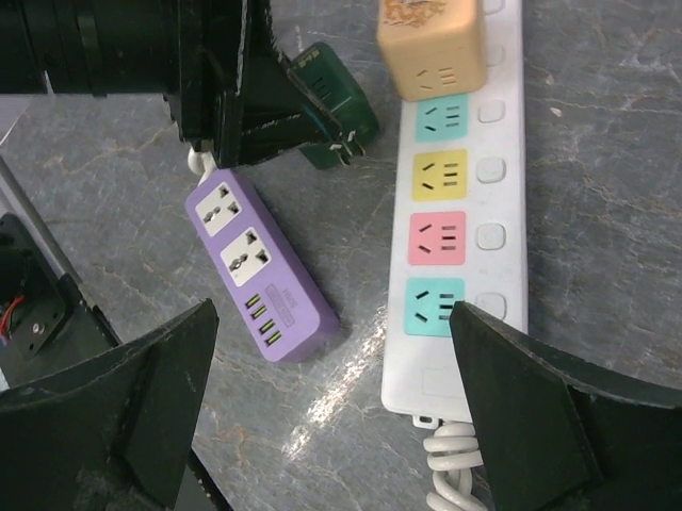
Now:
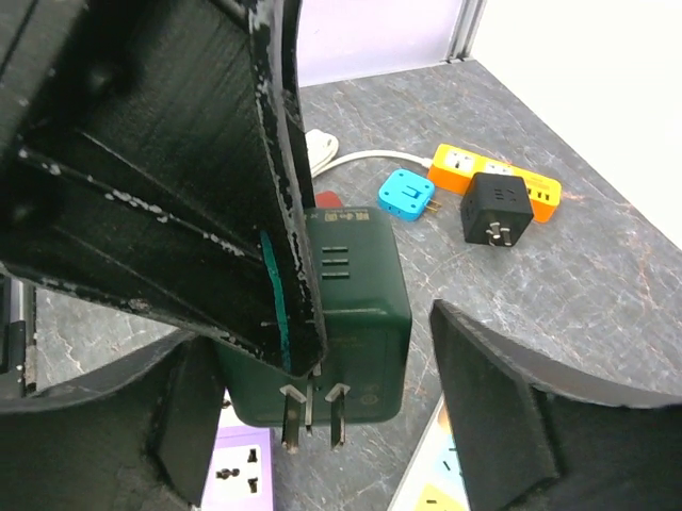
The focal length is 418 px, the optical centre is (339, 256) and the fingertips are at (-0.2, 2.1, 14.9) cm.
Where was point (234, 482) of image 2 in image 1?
[247, 265]
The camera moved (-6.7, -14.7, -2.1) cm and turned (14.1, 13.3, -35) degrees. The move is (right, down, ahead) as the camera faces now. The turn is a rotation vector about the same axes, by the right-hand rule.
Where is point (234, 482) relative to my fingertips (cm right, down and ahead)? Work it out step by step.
Match in image 1: (247, 265)
Lens distortion: small
With the camera's turn undone = (247, 265) rotated by (-14.1, -13.3, 35) degrees = (121, 277)
Shift in y = 277 - 482 = -205 px
Pixels from centre = 277 - 256 = 21 px
Depth = (focal length * move down - pixels from centre * move ahead) / shift = (418 * (-14.7) - 21 * (-2.1)) / (-205) = (-6144.6 - (-44.1)) / (-205) = -6100.5 / (-205) = 29.8 cm
Right of the camera: about -7.5 cm
Down from the camera: about 16.4 cm
Offset = (right, down, depth) - fingertips = (-7.5, 16.4, 29.8) - (-0.2, 2.1, 14.9) = (-7.3, 14.3, 14.9) cm
Would closing now pinch that exact spot? no
